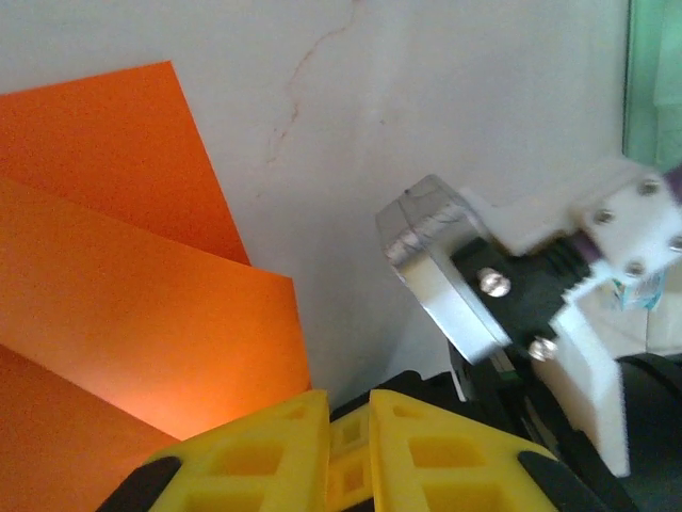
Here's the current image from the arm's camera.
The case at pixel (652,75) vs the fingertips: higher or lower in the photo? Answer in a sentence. In the photo, the case at pixel (652,75) appears higher than the fingertips.
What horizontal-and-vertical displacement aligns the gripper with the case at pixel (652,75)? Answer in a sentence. In its own frame, the gripper should go toward the case at pixel (652,75) by 278 mm to the right and 56 mm up.
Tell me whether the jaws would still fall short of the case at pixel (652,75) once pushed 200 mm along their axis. Yes.
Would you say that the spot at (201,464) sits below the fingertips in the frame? Yes.
